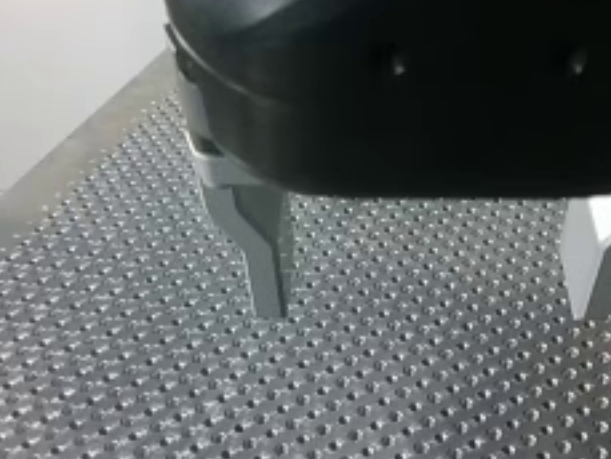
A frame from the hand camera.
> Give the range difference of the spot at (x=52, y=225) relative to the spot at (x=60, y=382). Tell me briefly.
About 14.6 cm further away.
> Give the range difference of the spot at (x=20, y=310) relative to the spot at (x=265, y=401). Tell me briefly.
About 9.3 cm further away.
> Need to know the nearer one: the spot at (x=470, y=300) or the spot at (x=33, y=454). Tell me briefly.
Going with the spot at (x=33, y=454).
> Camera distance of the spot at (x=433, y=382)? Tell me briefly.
Somewhere near 50.8 cm.
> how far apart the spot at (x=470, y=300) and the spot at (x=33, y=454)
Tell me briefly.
Estimated: 30.1 cm.
